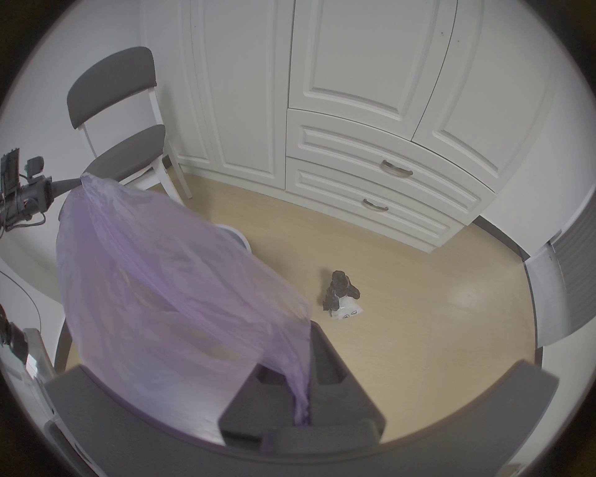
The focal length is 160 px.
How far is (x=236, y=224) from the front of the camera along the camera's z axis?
2.343 ft

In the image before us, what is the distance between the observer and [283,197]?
0.787 m

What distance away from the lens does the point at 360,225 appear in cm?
74.4

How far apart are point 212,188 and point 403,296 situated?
1.104m

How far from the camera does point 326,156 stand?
1.747 feet

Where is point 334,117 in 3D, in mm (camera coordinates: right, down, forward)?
(112, -371, 414)

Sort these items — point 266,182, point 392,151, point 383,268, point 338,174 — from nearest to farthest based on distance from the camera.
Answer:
point 392,151 < point 338,174 < point 383,268 < point 266,182

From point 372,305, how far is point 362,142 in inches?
22.56

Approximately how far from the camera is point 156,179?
0.330 metres

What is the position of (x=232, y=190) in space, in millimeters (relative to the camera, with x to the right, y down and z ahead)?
(-368, -269, 840)

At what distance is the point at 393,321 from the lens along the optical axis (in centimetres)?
51.6

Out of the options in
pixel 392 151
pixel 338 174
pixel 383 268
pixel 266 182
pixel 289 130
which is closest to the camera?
pixel 392 151

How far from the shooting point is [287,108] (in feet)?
1.443

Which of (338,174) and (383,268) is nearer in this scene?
(338,174)

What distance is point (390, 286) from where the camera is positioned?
59.5 cm

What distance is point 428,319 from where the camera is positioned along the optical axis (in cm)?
51.6

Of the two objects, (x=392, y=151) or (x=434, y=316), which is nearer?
(x=392, y=151)

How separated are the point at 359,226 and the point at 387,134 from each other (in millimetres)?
444

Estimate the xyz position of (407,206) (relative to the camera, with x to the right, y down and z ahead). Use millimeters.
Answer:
(429, -125, 554)

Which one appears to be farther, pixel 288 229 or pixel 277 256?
pixel 288 229

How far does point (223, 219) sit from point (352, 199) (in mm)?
594

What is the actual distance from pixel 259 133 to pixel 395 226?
68.6 centimetres

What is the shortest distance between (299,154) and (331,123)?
170mm
